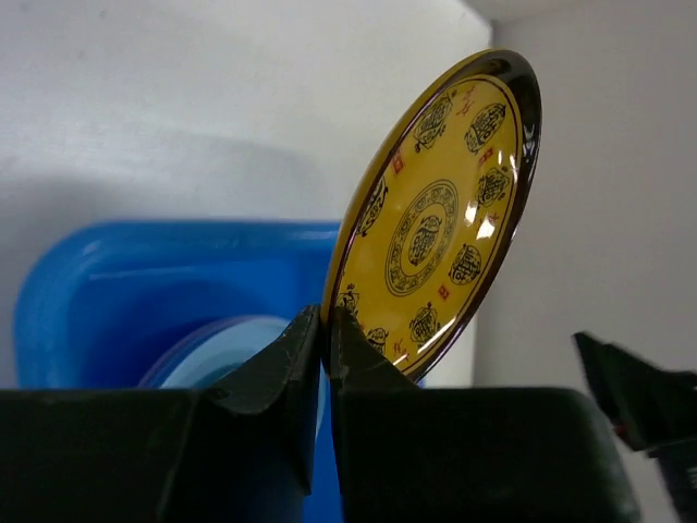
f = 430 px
[request] Is it the spot at pixel 191,337 or the spot at pixel 505,227 that's farther from the camera? Use a full sentence.
[reply] When the spot at pixel 191,337 and the spot at pixel 505,227 are compared by camera distance, the farther is the spot at pixel 191,337.
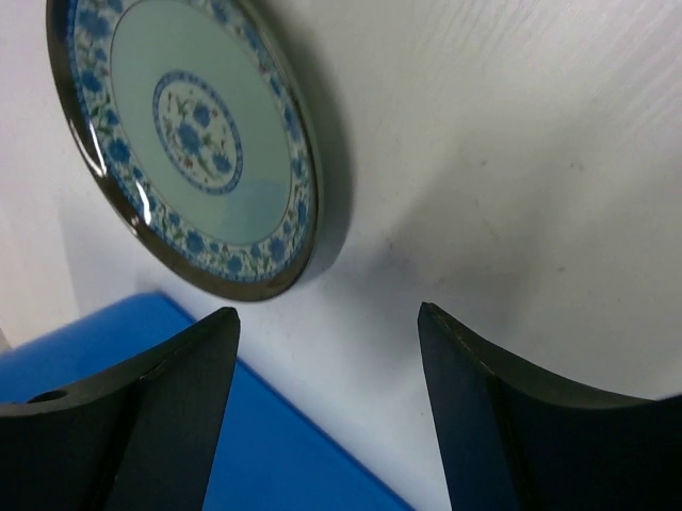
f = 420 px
[request] Is it the spot at pixel 159,92 or the spot at pixel 142,238 that's farther from the camera? Use a full sentence.
[reply] When the spot at pixel 159,92 and the spot at pixel 142,238 are compared by camera distance, the farther is the spot at pixel 142,238.
